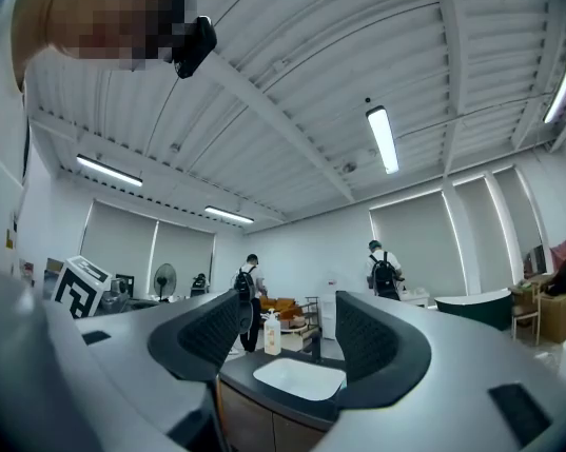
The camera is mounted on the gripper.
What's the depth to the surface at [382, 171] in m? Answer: Around 2.36 metres.
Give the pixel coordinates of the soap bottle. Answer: [271, 332]
